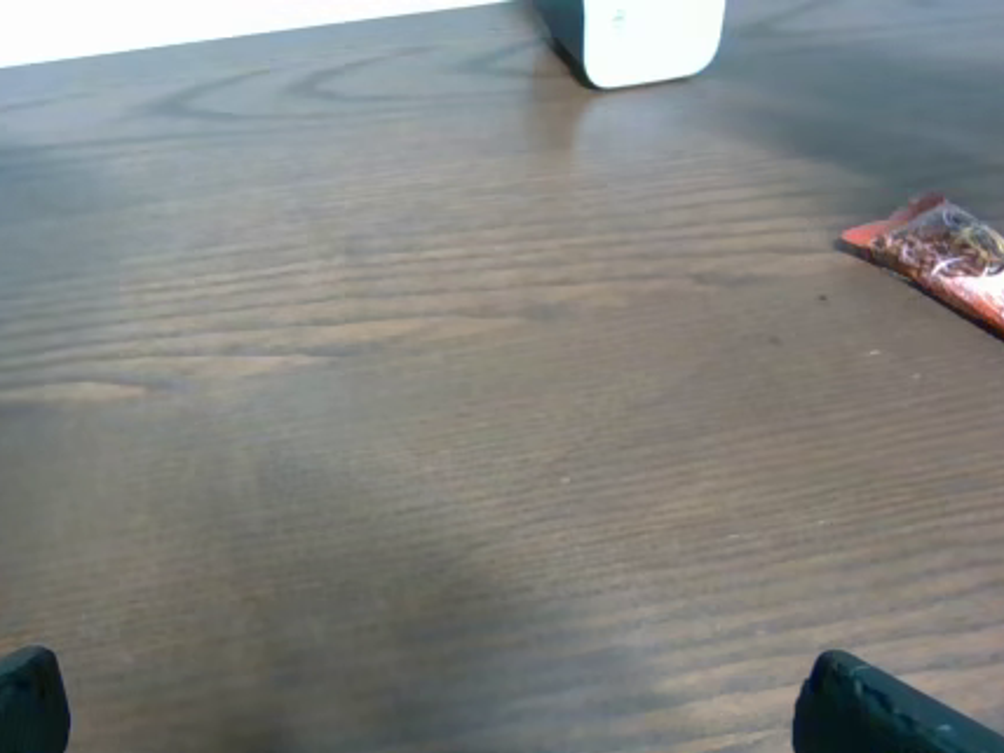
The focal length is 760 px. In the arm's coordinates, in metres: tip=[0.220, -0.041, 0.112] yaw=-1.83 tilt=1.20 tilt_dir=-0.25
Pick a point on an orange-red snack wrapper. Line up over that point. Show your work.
Orange-red snack wrapper: pixel (932, 242)
Spot straight below the gripper: below the picture
Error right in the picture ≈ 0.222 m
Error up in the picture ≈ 0.248 m
Picture right, in the arm's axes = (cos(yaw), sin(yaw)) = (cos(-1.83), sin(-1.83)) = (-0.256, -0.967)
Picture up, in the arm's axes = (-sin(yaw), cos(yaw)) = (0.967, -0.256)
Move = error right * picture right + error up * picture up = 0.222 * (-0.256, -0.967) + 0.248 * (0.967, -0.256) = (0.183, -0.278) m
New position = tip + move = (0.220, -0.041) + (0.183, -0.278) = (0.403, -0.319) m
Distance to move = sqrt(0.183^2 + (-0.278)^2) = 0.333 m
Lined up already (within 0.02 m)? 0.333 >= 0.02, so no
